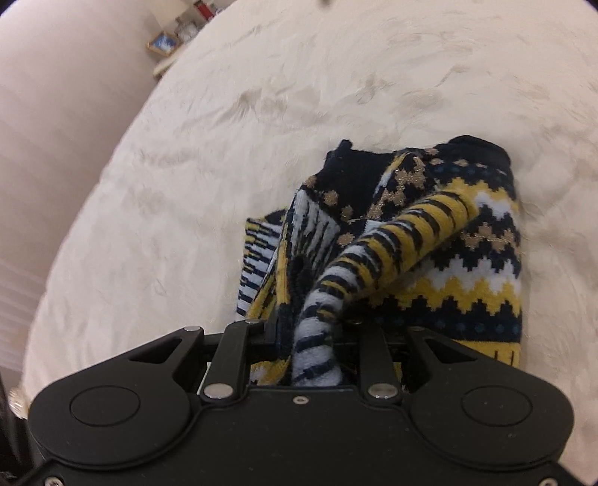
| relative depth the surface at 175,158 wrt the surface at 132,285 | 69 millimetres |
| relative depth the surface at 219,217 wrt the surface at 493,319 | 181 millimetres |
| relative depth the surface at 164,300 wrt the surface at 498,276 | 170 millimetres |
